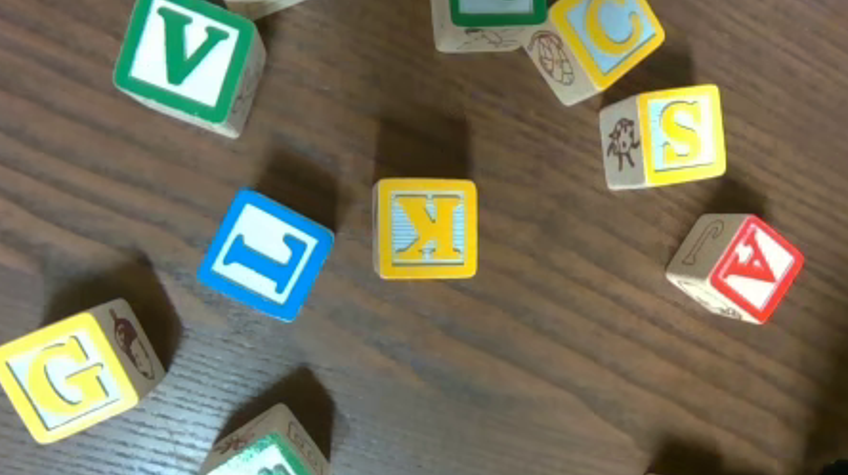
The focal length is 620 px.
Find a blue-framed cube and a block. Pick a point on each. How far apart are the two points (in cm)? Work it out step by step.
Blue-framed cube: at (270, 248), depth ≈ 17.9 cm
Block: at (79, 371), depth ≈ 17.2 cm
Difference in the image plane ≈ 6.2 cm
Depth difference = 17.9 - 17.2 = 0.7 cm
Straight-line distance = sqrt(difference in the image plane^2 + depth difference^2) = sqrt(6.2^2 + 0.7^2) = 6.2 cm
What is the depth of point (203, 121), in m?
0.171
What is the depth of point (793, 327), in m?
0.258
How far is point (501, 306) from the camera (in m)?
0.229
